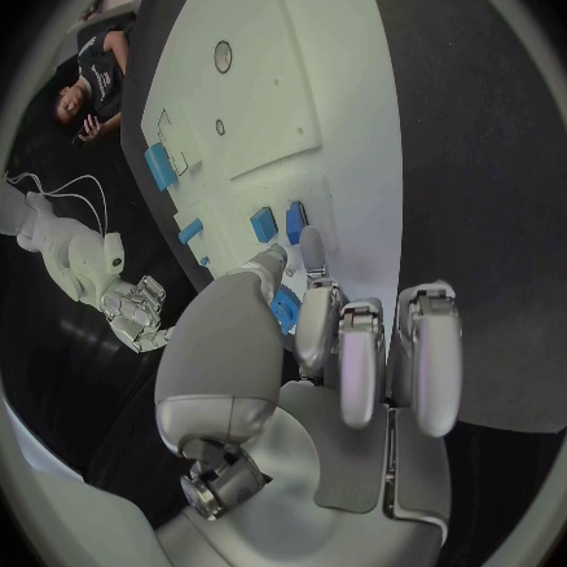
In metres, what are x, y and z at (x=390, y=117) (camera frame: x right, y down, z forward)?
(0.059, -0.076, 0.070)

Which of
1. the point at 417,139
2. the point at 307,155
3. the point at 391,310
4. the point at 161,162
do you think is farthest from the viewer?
the point at 161,162

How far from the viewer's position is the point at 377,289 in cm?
14.1

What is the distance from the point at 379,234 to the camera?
0.377 ft

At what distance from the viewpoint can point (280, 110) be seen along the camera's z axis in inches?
3.76

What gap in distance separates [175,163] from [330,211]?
0.205 meters

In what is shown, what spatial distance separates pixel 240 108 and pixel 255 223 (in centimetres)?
7.8

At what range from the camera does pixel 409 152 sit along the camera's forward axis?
0.246 ft

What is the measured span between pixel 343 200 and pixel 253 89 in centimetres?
9.3

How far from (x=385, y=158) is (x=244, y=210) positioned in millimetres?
138

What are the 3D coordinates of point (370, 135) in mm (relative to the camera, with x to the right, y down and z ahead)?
(51, -71, 82)

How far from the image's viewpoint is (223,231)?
236 mm

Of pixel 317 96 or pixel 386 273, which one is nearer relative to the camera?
pixel 317 96

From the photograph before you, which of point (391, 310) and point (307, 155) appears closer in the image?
point (307, 155)

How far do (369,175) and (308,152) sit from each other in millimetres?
44

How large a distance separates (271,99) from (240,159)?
5.5 centimetres

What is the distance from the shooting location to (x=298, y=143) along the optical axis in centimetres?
10.3

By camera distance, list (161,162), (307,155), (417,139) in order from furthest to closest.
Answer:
1. (161,162)
2. (307,155)
3. (417,139)

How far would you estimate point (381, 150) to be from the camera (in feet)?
0.276

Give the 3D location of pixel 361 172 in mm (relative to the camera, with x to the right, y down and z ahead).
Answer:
(50, -58, 98)

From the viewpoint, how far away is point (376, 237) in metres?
0.118

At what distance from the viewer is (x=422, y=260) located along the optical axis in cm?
10.7
